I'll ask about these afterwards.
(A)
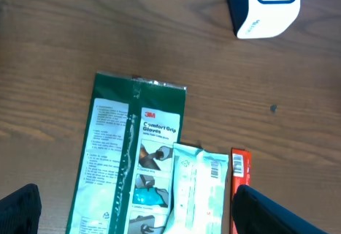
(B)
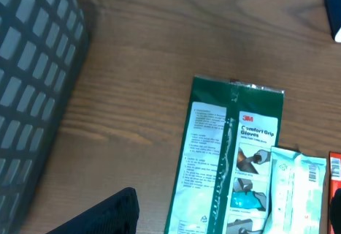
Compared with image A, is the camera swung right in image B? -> no
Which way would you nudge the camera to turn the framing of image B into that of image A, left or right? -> right
